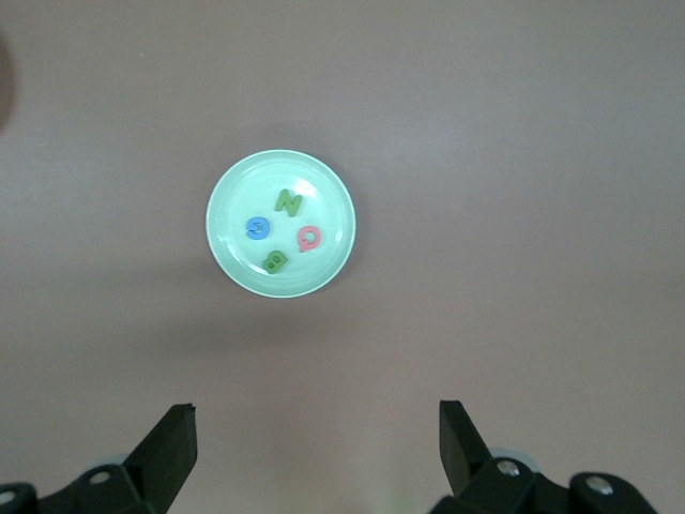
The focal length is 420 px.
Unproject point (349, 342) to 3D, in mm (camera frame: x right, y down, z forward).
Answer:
(6, 122, 605)

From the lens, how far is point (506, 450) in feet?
2.092

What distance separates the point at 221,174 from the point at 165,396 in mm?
338

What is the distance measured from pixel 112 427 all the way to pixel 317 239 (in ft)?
1.380

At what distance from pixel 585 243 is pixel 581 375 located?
20.1 centimetres

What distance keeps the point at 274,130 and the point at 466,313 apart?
0.373m

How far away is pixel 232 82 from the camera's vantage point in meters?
0.547

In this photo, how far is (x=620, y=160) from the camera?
573mm

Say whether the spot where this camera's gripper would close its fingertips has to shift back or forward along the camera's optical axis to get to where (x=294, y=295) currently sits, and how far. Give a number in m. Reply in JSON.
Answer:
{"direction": "forward", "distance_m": 0.402}

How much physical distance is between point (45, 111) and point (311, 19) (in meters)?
0.375

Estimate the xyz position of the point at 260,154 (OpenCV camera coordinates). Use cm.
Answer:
(-11.0, -13.5, 53.9)

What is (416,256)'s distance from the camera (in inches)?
23.17

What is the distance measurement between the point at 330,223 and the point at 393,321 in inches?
6.67

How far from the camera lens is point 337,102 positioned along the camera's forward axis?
55.4 cm

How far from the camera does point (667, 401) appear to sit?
0.631 meters

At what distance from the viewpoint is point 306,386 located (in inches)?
24.16

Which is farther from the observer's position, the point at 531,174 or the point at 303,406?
the point at 303,406

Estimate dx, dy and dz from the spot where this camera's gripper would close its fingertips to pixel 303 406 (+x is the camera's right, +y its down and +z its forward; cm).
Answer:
(-5.1, 16.1, 45.4)

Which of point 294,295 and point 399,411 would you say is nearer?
point 294,295

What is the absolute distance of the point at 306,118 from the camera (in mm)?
556

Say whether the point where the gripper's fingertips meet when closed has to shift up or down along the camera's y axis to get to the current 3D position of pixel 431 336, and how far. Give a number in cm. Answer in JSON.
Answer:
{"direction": "down", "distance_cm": 5.4}

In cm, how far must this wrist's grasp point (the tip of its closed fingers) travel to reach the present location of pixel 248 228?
43.6

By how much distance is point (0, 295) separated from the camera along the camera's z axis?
58.2 cm

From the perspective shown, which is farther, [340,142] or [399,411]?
[399,411]

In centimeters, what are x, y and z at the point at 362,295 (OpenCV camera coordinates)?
(2.5, 5.2, 59.5)
